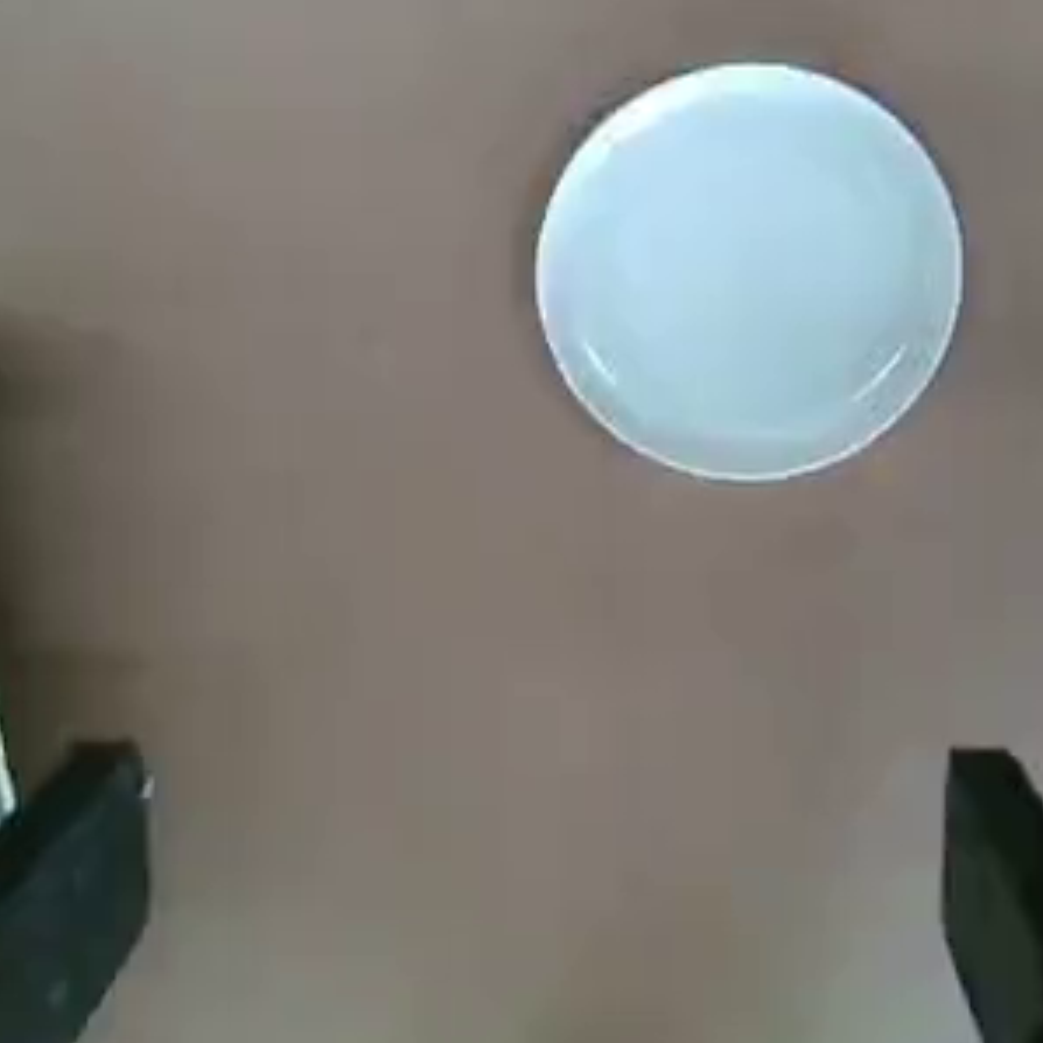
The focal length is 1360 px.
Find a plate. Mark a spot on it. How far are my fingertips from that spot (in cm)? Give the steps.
Where the fingertips would meet: at (553, 768), depth ~ 15.6 cm
Plate: at (747, 257), depth ~ 59.9 cm
Ahead = object depth - fingertip depth = 59.9 - 15.6 = 44.3 cm
Right of the fingertips ~ 6.2 cm
Down from the fingertips ~ -8.2 cm
Total distance = sqrt(ahead**2 + right**2 + down**2) = sqrt(44.3**2 + 6.2**2 + (-8.2)**2) = 45.5 cm
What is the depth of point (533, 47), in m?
0.586
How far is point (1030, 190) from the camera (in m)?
0.596
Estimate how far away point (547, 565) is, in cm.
64.7
